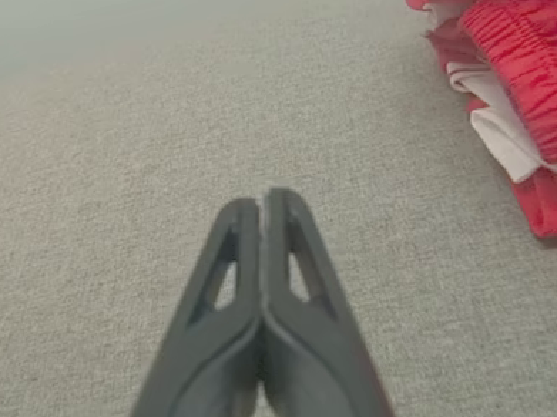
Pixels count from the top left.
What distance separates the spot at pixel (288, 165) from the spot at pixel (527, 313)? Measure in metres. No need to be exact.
0.12 m

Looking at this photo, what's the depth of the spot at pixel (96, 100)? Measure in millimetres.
426 mm

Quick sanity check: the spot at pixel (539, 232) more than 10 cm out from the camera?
yep

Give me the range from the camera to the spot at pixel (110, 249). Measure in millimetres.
305 mm

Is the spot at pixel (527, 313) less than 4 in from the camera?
nope

